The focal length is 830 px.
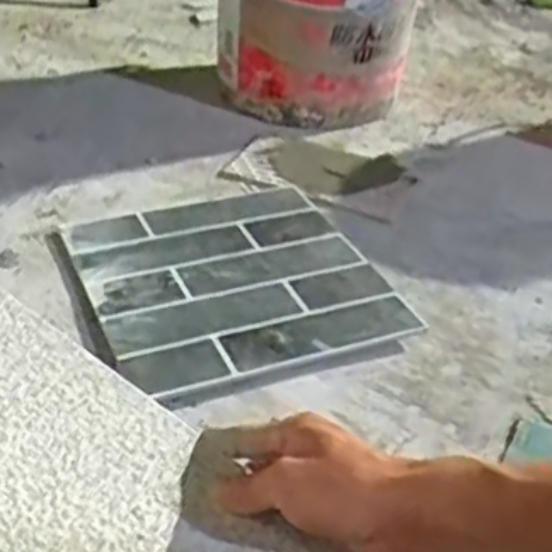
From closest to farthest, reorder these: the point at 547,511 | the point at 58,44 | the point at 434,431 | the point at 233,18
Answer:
the point at 547,511 → the point at 434,431 → the point at 233,18 → the point at 58,44

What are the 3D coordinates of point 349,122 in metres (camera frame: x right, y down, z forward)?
(0.106, -0.222, 1.207)

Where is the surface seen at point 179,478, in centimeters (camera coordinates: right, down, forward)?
(-6.1, 12.8, 52.3)

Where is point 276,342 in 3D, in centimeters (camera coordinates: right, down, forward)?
(0.0, 6.1, 76.3)

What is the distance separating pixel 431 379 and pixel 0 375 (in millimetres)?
380

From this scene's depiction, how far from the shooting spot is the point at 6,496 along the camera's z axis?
498 mm

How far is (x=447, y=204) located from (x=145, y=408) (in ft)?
1.845

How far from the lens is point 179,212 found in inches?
36.90

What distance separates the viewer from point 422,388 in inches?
29.54

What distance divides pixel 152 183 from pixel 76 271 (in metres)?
0.213

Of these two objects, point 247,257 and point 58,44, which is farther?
point 58,44

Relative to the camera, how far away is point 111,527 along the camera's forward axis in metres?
0.487

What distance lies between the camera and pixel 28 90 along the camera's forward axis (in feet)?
3.881

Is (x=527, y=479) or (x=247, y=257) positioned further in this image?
(x=247, y=257)

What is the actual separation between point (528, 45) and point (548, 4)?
219 millimetres

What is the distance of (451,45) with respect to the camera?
4.986 ft

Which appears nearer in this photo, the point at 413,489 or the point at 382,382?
the point at 413,489

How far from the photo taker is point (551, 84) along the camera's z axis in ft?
4.705

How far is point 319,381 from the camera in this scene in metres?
0.741

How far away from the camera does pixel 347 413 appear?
717 millimetres

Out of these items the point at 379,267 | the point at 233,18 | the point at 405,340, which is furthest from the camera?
the point at 233,18

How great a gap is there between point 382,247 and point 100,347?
33.9cm

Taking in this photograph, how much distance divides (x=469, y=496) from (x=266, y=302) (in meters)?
0.405
